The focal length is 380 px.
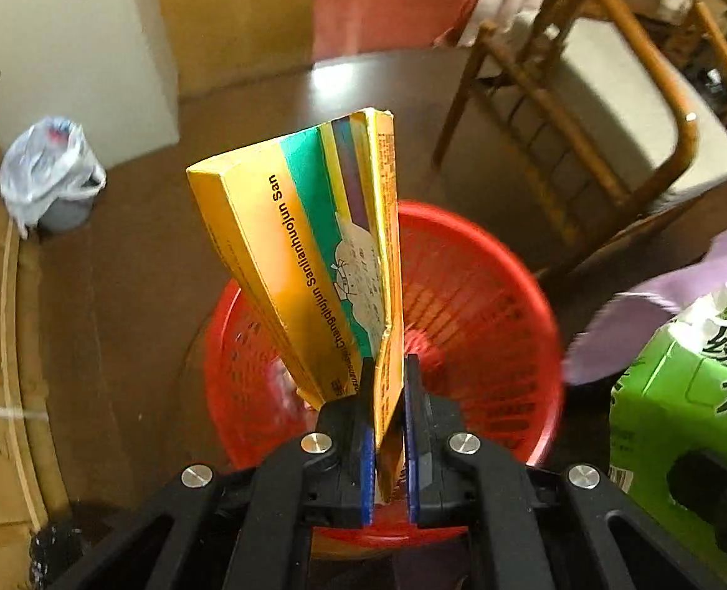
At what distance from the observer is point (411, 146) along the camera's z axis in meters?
1.020

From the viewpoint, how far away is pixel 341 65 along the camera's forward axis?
119.6cm

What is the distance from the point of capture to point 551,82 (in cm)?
53.2

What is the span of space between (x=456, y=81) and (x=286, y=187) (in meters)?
1.375

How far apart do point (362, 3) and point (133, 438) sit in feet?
7.075

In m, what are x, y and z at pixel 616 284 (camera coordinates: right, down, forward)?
(0.679, -0.019, 0.872)

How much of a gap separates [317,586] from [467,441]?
714 mm

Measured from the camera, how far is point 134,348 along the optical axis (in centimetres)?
71.4

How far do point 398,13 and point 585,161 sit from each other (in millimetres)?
1698

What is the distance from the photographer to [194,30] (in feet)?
3.085

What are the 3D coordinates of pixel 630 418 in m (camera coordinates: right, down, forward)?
(0.073, 0.036, 0.084)

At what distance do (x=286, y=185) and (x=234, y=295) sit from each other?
0.443 ft

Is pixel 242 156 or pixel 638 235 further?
pixel 638 235

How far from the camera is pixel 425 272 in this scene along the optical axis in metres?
0.282

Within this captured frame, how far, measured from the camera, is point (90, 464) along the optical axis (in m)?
0.611

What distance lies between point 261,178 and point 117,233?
3.103 ft

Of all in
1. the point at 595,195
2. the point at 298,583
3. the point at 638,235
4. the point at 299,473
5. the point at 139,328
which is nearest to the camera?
the point at 298,583

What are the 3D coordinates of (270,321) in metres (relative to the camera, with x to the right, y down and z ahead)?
(-0.027, 0.008, 0.107)

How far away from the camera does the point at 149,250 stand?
0.800 metres

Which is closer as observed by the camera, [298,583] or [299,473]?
[298,583]

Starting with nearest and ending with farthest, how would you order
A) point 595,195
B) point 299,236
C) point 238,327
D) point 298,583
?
point 298,583 → point 299,236 → point 238,327 → point 595,195

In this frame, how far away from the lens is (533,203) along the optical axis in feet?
3.129

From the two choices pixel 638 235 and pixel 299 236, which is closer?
pixel 299 236
